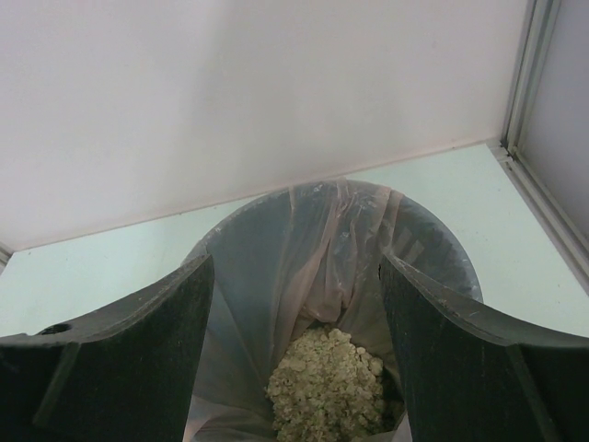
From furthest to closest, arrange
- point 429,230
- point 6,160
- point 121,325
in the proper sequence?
point 6,160 > point 429,230 > point 121,325

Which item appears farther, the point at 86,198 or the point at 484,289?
the point at 86,198

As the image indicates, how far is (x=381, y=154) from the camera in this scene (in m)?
0.73

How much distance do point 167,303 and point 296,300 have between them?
0.970 feet

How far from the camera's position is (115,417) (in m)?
0.07

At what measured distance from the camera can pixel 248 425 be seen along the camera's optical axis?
1.011 feet

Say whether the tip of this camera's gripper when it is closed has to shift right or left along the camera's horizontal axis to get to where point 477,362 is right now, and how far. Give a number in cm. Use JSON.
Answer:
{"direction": "right", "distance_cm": 3.6}

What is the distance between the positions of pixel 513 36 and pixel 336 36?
290 mm

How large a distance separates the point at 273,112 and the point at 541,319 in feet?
1.70

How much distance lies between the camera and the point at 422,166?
708mm

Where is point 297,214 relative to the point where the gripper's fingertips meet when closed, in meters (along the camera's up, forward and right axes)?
(0.025, 0.189, 0.000)

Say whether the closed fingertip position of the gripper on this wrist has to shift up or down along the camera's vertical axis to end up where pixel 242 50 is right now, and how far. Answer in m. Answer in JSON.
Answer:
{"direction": "up", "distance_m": 0.287}

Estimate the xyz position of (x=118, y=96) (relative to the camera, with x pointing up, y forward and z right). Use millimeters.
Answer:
(213, 601, -304)

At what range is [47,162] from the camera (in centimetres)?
68.9

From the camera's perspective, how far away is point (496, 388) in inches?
2.49

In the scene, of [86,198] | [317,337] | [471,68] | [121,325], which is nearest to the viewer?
[121,325]

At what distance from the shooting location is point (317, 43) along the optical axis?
562 millimetres

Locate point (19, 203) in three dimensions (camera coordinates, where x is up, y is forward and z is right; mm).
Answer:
(40, 762, -597)

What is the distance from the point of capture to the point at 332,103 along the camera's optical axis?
63.9cm

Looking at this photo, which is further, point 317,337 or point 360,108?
point 360,108

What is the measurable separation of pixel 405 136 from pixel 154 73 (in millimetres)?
465

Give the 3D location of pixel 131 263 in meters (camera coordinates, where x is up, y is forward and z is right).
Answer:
(-0.084, 0.735, -0.344)

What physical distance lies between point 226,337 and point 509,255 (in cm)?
43.6

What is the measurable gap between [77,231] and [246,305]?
65.4 cm

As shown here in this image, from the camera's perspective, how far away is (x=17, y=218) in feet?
2.60

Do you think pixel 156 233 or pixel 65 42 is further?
pixel 156 233

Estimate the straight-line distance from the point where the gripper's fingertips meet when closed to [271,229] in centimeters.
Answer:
20.1
